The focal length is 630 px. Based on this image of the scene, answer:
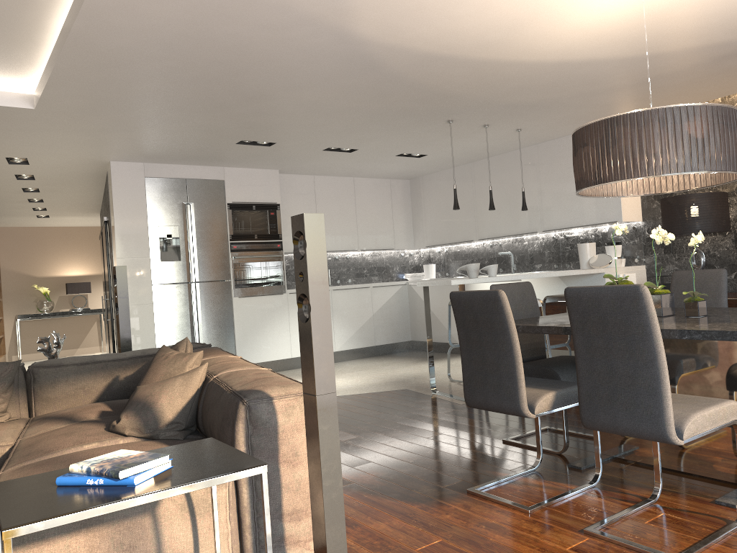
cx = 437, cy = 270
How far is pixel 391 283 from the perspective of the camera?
885cm

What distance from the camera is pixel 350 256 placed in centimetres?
913

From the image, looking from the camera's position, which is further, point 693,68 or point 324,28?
point 693,68

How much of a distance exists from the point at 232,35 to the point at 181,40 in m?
0.30

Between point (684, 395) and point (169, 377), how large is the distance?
7.91ft

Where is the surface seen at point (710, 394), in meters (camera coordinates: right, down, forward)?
(1.26, 0.58, 2.93)

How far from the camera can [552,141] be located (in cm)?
724

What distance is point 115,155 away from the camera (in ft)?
21.2

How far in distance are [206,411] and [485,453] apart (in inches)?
64.7

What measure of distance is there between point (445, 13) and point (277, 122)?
8.42 ft

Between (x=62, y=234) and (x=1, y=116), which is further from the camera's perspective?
(x=62, y=234)

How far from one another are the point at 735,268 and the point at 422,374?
3.30 metres

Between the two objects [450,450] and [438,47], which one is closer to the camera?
[450,450]

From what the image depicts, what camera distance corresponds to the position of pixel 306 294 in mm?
2018

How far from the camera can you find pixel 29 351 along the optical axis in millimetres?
11796

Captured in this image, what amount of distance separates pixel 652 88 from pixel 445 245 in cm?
414

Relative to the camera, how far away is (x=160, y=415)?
2788mm

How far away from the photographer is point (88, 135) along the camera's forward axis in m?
5.60

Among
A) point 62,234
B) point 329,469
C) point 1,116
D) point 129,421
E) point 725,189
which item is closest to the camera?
point 329,469

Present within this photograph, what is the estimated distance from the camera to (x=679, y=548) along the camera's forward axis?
228 cm

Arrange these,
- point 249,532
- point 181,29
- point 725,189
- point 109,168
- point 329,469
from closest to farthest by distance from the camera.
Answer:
point 329,469, point 249,532, point 181,29, point 725,189, point 109,168

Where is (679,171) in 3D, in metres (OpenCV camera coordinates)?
(1.06, -0.43, 2.78)

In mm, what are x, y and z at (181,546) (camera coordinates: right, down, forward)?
(-864, 931, 2132)
